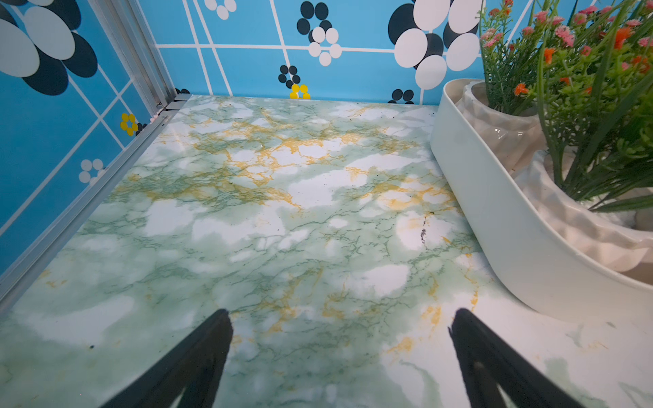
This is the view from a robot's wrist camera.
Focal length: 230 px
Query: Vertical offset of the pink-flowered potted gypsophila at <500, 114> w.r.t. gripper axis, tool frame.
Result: Measured in the wrist cam image, the pink-flowered potted gypsophila at <500, 114>'s vertical distance from the end effector's aim line is 0.051 m up.
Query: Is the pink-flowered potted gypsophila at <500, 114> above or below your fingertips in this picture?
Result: In the picture, the pink-flowered potted gypsophila at <500, 114> is above the fingertips.
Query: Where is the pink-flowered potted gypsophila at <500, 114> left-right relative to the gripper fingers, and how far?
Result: The sideways correction needed to align the end effector with the pink-flowered potted gypsophila at <500, 114> is 0.159 m to the right.
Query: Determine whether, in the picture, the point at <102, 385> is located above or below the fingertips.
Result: The point at <102, 385> appears below the fingertips in the picture.
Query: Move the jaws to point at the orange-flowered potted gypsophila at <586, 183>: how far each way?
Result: Relative to where the gripper currently aims, the orange-flowered potted gypsophila at <586, 183> lies 0.176 m to the right and 0.020 m up.
